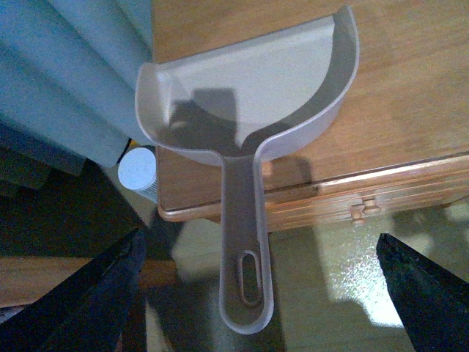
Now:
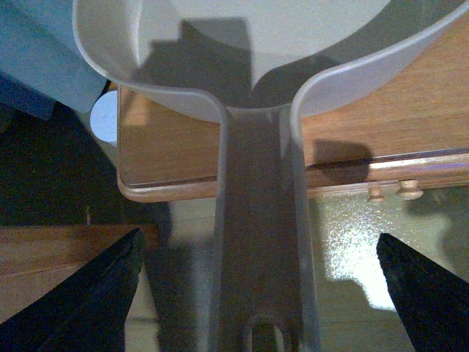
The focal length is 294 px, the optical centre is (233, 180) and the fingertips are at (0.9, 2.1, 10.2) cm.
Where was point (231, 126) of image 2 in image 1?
[224, 169]
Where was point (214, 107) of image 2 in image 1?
[217, 157]
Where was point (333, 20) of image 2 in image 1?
[288, 98]
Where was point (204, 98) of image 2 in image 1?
[210, 155]
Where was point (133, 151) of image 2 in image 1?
[168, 188]
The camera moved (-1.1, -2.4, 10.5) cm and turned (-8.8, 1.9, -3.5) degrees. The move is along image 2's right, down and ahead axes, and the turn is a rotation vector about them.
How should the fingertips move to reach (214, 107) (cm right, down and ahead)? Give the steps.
Same point in image 1: (217, 157)
Lens distortion: small
Without the rotation = (217, 157) rotated by (8.8, -1.9, 3.5) degrees = (210, 109)
Shift in x = 210 − 214 = -4 px, too small to triangulate
Depth by eye ≈ 13.2 cm
Right of the camera = (x − centre x) × depth ÷ focal length = (214 − 233) × 13.2 ÷ 294 = -0.9 cm
Down from the camera = (y − centre y) × depth ÷ focal length = (107 − 180) × 13.2 ÷ 294 = -3.3 cm
From the fingertips = (right, down, depth) − fingertips = (-0.9, -3.3, 13.2) − (0.9, 2.1, 10.2) = (-1.8, -5.4, 3.0) cm
Between the fingers? no
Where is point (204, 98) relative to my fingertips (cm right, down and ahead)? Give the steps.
Same point in image 1: (210, 155)
Lens distortion: small
Without the rotation = (210, 155) rotated by (8.8, -1.9, 3.5) degrees = (202, 107)
Shift in y = 107 − 98 = 9 px, too small to triangulate
Depth by eye ≈ 12.0 cm
Right of the camera = (x − centre x) × depth ÷ focal length = (204 − 233) × 12.0 ÷ 294 = -1.2 cm
Down from the camera = (y − centre y) × depth ÷ focal length = (98 − 180) × 12.0 ÷ 294 = -3.3 cm
From the fingertips = (right, down, depth) − fingertips = (-1.2, -3.3, 12.0) − (0.9, 2.1, 10.2) = (-2.1, -5.4, 1.8) cm
Between the fingers? no
